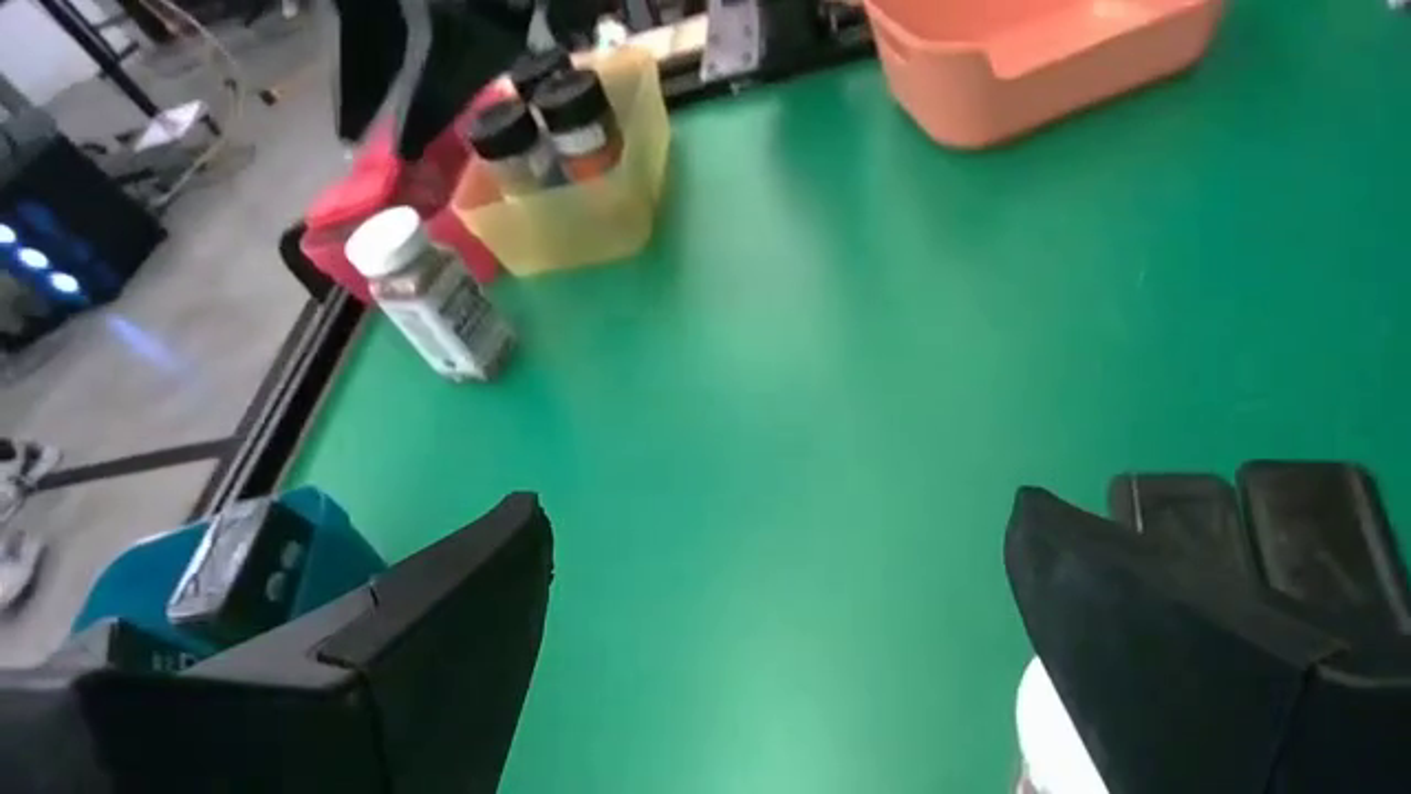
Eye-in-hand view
Along whichever side is longest, how long is the jar located at x=428, y=296, in centimeters? Tell me briefly. -> Best guess, 11.3 centimetres.
In the real world, how wide is the jar located at x=428, y=296, in centimeters? Answer in a sentence. -> My estimate is 5.2 centimetres.
So how far away from us is the jar located at x=428, y=296 in this picture, in centimeters? Answer in a sentence. -> It's roughly 40.6 centimetres from the lens.
Give me the width of the dark lid located at x=569, y=98, please. Use centimeters. Answer in a sentence. -> I'd estimate 4.2 centimetres.
How far is the dark lid located at x=569, y=98 from me, looking through this camera, in centimeters? Tell me briefly. -> Approximately 44.2 centimetres.
